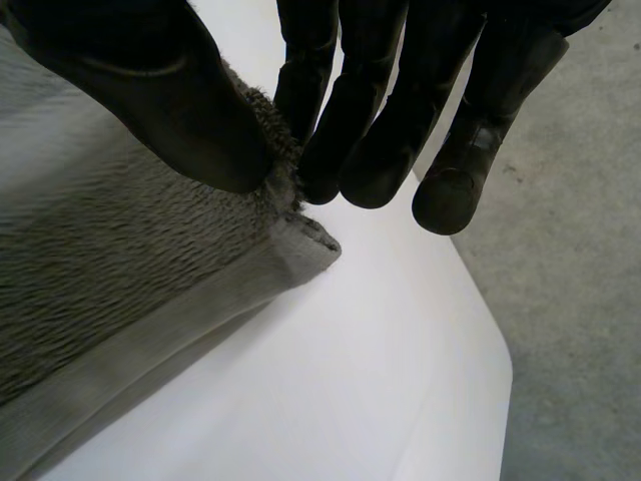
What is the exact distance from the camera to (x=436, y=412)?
0.32m

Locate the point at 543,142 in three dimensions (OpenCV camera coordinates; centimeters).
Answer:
(26.2, -10.9, 45.4)

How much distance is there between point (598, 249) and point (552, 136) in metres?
0.14

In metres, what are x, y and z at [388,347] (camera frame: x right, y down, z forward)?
(0.054, 0.084, 0.302)

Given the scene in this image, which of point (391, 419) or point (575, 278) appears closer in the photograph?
point (391, 419)

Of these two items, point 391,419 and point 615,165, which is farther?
point 615,165

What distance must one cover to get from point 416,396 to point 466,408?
0.09 metres

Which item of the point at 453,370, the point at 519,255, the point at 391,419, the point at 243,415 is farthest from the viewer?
the point at 519,255

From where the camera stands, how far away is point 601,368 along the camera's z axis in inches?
19.37

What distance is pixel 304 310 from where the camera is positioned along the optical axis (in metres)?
0.25

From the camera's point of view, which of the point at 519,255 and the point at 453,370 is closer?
the point at 453,370

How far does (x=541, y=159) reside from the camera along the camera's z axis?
0.46 m

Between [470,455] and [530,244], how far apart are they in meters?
0.27

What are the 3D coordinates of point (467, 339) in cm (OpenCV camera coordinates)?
(16.5, 11.2, 43.2)

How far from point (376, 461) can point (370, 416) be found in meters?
0.03

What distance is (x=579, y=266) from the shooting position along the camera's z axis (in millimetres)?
473

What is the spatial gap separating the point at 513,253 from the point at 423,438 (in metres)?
0.30

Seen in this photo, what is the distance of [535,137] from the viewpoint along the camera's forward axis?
0.46 metres

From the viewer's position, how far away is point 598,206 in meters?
0.45

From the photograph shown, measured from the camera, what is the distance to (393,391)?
286 millimetres

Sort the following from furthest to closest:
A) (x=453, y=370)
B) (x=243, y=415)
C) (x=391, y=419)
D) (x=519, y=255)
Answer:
(x=519, y=255) > (x=453, y=370) > (x=391, y=419) > (x=243, y=415)

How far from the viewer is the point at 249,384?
203 millimetres

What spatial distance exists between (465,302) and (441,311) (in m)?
0.09
